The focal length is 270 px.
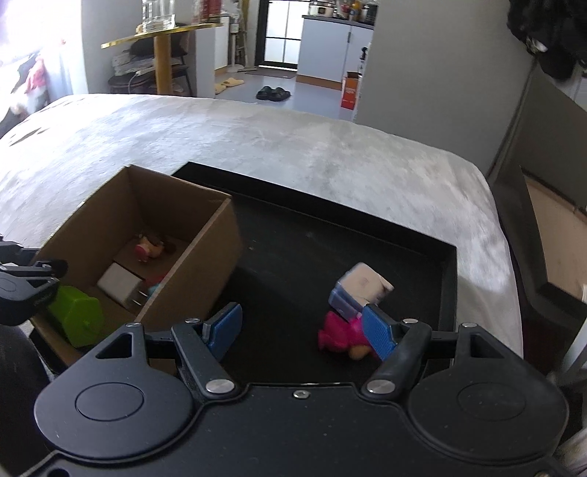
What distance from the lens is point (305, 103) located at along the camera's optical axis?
1.90m

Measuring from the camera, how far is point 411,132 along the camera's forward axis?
1344mm

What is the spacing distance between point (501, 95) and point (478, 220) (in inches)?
47.05

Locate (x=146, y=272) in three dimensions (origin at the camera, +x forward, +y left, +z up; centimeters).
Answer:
(25.5, 16.3, -3.2)

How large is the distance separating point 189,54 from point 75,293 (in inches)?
66.25

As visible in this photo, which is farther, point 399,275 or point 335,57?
point 335,57

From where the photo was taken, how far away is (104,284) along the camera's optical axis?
0.22 m

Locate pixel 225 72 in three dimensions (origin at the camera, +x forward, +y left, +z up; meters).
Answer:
(2.415, 0.798, 1.793)

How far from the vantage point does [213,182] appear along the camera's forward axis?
0.37m

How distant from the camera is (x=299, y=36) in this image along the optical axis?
7.625 ft

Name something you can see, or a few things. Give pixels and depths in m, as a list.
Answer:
- pink toy (339, 334): 0.221 m
- black tray (301, 250): 0.310 m
- brown cardboard box (154, 257): 0.259 m
- blue-and-white block (358, 292): 0.234 m
- green block (79, 321): 0.170 m

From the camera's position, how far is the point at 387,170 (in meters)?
0.48

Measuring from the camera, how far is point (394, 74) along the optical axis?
115.8cm

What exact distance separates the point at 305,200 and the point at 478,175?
1.425 ft

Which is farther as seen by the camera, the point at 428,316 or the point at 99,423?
the point at 428,316

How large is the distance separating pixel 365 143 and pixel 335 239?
317 millimetres

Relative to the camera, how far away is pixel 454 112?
1.17 m

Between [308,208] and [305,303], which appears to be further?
[308,208]
